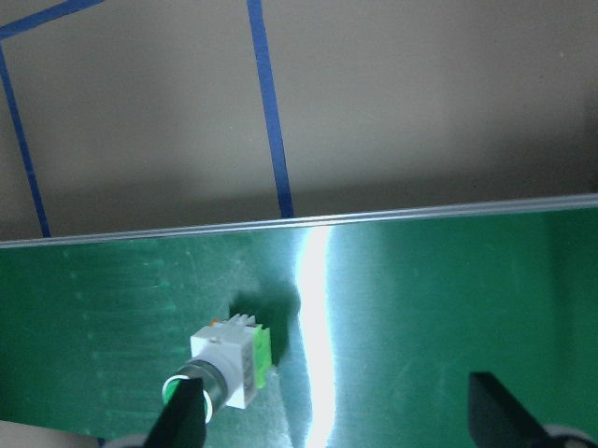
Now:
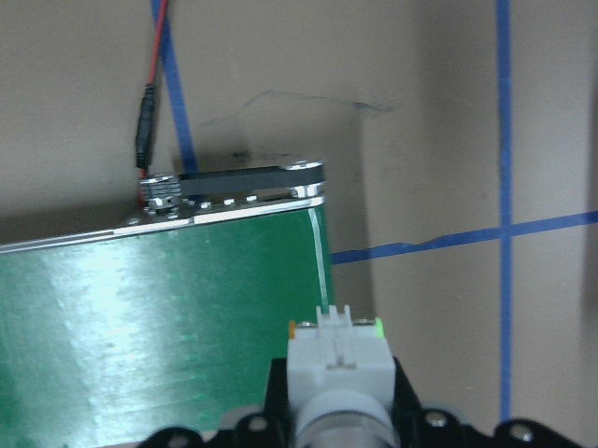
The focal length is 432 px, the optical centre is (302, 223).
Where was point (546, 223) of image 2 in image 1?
out of view
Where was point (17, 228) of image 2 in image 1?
[408, 191]
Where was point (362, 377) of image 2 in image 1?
moved
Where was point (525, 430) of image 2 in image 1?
on the gripper
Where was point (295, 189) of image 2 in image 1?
out of view
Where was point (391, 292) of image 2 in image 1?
out of view
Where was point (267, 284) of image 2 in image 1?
out of view
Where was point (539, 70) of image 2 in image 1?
out of view
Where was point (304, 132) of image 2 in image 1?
out of view
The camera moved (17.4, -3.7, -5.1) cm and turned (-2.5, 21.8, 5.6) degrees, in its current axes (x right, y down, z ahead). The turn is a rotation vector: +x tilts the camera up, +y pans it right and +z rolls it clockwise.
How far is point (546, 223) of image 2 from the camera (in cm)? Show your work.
Same point in image 1: out of view, so can't triangulate
Estimated depth ≈ 34.3 cm
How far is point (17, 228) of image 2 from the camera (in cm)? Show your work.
Same point in image 1: (408, 191)
Lens distortion: small
With the camera's turn undone = (408, 191) rotated by (2.5, -21.8, -5.6) degrees = (237, 170)
Shift in x = 237 - 17 = 220 px
Pixels from centre = 237 - 302 = -65 px
Depth = (focal length × move right - pixels from centre × move ahead) / shift = (432 × 17.4 - (-65) × (-5.1)) / 220 = (7516.8 - 331.5) / 220 = 7185.3 / 220 = 32.7 cm
